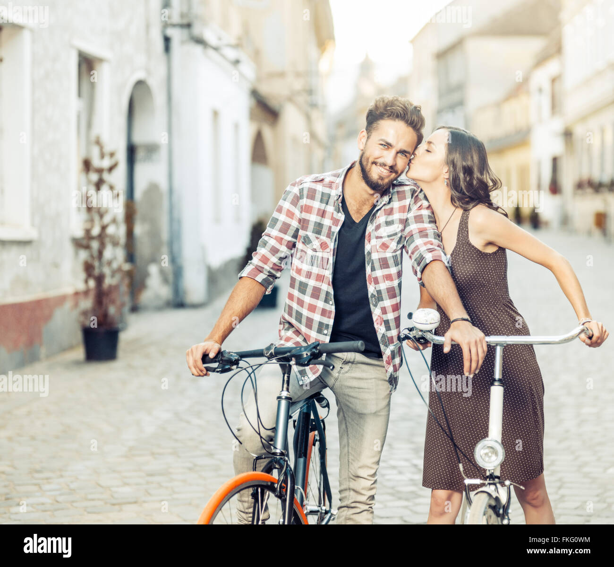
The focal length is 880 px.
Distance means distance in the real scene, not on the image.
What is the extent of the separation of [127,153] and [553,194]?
29.1m

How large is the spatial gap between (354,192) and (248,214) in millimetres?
18526

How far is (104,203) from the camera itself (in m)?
11.0

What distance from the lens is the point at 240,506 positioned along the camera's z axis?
2.71m

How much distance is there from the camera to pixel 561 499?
4.73 m

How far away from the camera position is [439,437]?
129 inches

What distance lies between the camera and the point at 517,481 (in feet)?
10.3

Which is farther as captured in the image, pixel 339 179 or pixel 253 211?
pixel 253 211

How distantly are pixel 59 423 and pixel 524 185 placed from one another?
44286 millimetres

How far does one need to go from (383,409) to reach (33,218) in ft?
22.3

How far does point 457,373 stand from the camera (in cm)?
319

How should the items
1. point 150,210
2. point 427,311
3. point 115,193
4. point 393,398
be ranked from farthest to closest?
point 150,210 > point 115,193 > point 393,398 > point 427,311

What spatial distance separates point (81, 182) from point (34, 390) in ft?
12.0

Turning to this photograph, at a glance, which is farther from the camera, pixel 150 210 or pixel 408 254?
pixel 150 210

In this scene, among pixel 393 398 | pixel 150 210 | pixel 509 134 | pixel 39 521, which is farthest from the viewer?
pixel 509 134

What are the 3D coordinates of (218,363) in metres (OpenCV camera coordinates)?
(-0.30, 0.27, 2.97)

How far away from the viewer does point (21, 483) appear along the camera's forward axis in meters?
5.13

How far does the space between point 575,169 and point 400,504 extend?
3452 centimetres

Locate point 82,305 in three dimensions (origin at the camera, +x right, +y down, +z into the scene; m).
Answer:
(-2.64, 0.26, 10.36)

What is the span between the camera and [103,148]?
9688mm

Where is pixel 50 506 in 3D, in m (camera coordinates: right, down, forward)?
(-1.36, 1.18, 4.68)

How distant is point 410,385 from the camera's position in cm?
837
